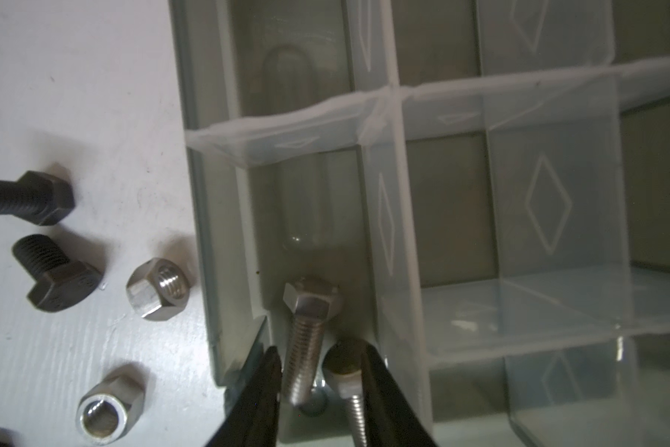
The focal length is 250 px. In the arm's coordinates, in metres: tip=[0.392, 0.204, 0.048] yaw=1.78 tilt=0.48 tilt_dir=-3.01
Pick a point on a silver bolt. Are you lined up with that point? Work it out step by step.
Silver bolt: at (313, 300)
Going straight down, the gripper lands at: (317, 344)
Error right in the image ≈ -0.001 m
Error up in the image ≈ 0.018 m
Image right, in the arm's axes = (cos(yaw), sin(yaw)) = (cos(1.78), sin(1.78)) = (-0.208, 0.978)
Image up, in the arm's axes = (-sin(yaw), cos(yaw)) = (-0.978, -0.208)
Move = error right × image right + error up × image up = -0.001 × (-0.208, 0.978) + 0.018 × (-0.978, -0.208) = (-0.017, -0.005) m
Goal = tip + move = (0.392, 0.204) + (-0.017, -0.005) = (0.375, 0.199) m
Length of the move = √((-0.017)² + (-0.005)²) = 0.018 m
Lined up (within 0.02 m)? 0.018 < 0.02, so yes
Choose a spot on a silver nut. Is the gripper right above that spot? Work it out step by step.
Silver nut: at (157, 286)
Going straight down, the gripper lands at: (317, 344)
Error right in the image ≈ -0.069 m
Error up in the image ≈ 0.023 m
Image right, in the arm's axes = (cos(yaw), sin(yaw)) = (cos(1.78), sin(1.78)) = (-0.208, 0.978)
Image up, in the arm's axes = (-sin(yaw), cos(yaw)) = (-0.978, -0.208)
Move = error right × image right + error up × image up = -0.069 × (-0.208, 0.978) + 0.023 × (-0.978, -0.208) = (-0.008, -0.072) m
Goal = tip + move = (0.392, 0.204) + (-0.008, -0.072) = (0.384, 0.132) m
Length of the move = √((-0.008)² + (-0.072)²) = 0.072 m
Lined up (within 0.02 m)? 0.072 ≥ 0.02, so no
